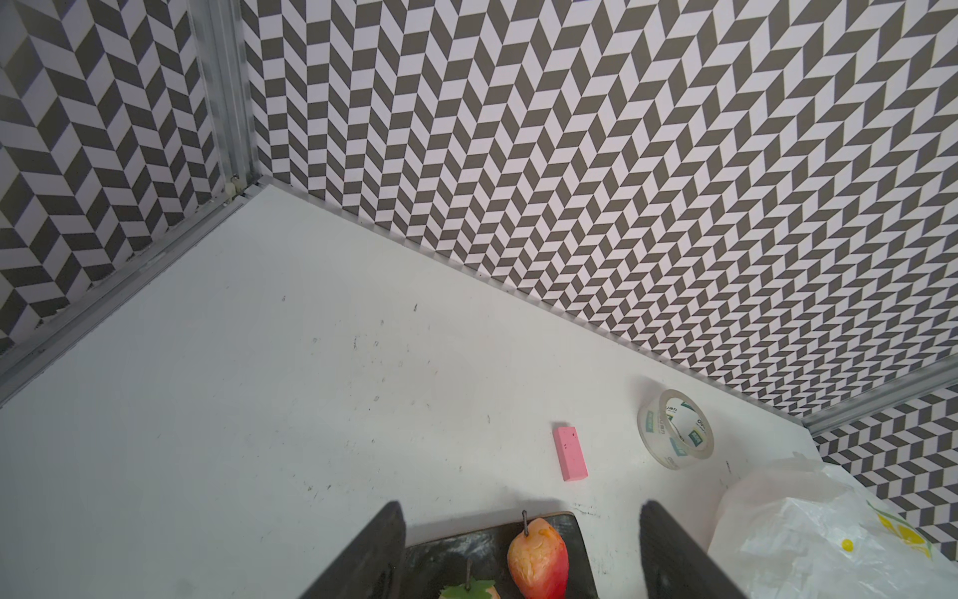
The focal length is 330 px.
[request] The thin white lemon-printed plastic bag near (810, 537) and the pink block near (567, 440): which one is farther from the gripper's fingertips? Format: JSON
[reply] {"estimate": "thin white lemon-printed plastic bag"}
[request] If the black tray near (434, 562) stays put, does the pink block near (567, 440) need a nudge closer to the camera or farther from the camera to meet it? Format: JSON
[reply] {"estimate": "closer"}
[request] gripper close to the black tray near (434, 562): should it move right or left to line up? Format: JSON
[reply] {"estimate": "left"}
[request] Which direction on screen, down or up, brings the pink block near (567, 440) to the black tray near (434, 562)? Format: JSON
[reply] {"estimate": "down"}
